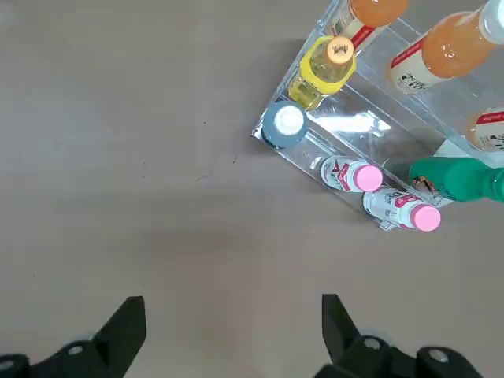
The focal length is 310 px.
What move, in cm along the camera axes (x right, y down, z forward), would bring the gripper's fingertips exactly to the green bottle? 29.6, -7.0, 26.3
